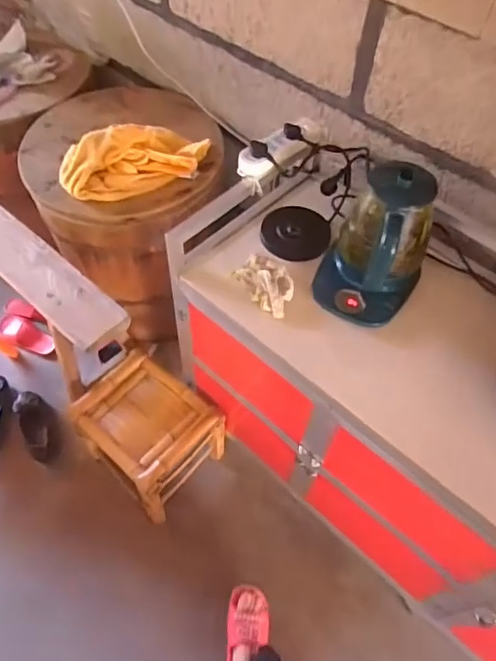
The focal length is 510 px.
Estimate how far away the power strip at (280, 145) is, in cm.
101.9
